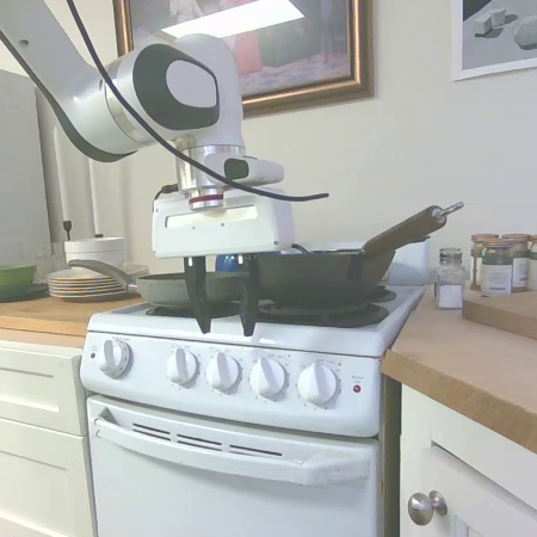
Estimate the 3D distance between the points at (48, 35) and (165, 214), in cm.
23.2
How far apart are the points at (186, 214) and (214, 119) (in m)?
0.126
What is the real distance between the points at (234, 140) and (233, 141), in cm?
0.3
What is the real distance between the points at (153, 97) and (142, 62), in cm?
3.4
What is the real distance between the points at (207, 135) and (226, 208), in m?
0.085
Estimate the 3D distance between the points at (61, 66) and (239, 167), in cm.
22.0
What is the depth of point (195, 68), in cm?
48.8
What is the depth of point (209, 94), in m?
0.502
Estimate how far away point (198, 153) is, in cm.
54.1
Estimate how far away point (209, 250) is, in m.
0.577
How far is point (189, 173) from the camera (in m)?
0.550
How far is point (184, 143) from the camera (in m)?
0.548
